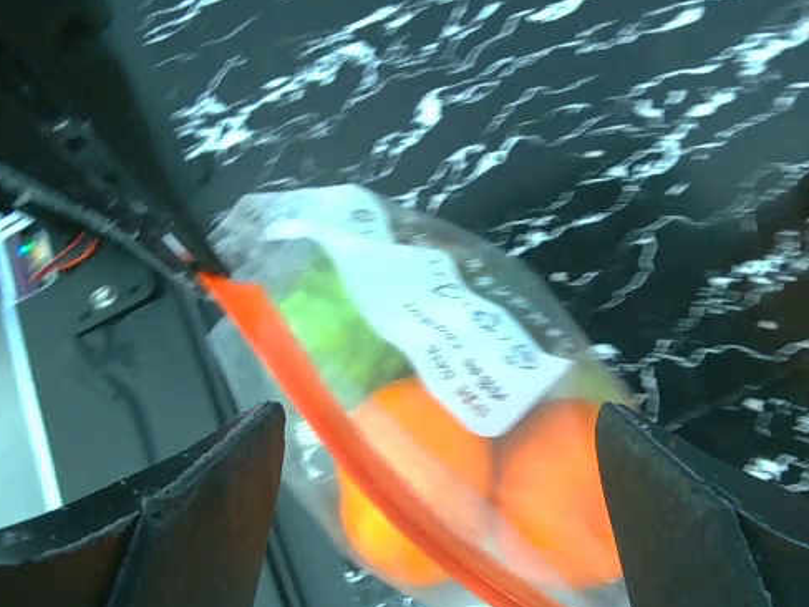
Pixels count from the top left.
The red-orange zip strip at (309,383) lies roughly 5 cm from the fingertips.
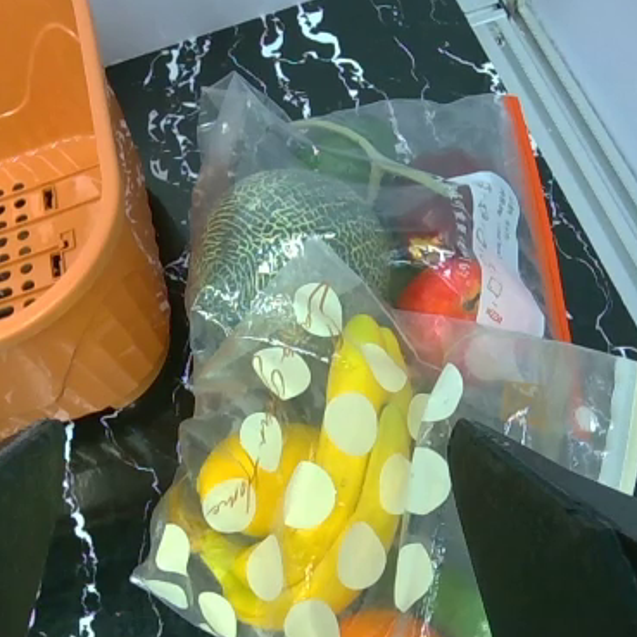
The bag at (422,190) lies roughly 29 cm from the fingertips.
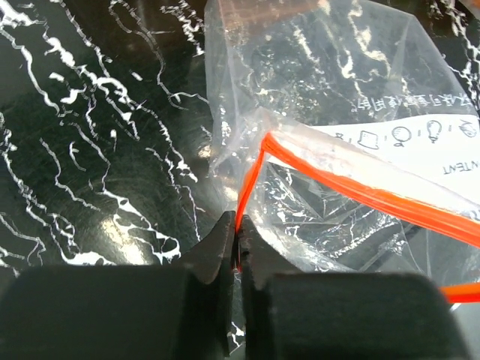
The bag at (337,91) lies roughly 25 cm from the fingertips.
